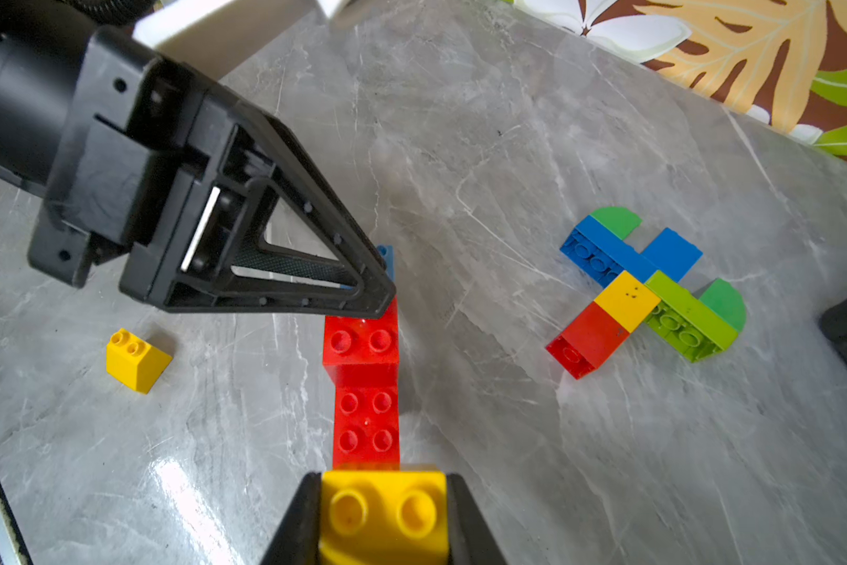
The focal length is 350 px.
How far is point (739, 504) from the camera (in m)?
0.23
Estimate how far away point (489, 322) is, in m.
0.29
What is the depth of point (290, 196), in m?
0.12
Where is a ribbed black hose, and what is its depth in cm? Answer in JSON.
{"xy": [121, 7], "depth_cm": 12.4}
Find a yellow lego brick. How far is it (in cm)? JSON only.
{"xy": [135, 361], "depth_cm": 25.8}
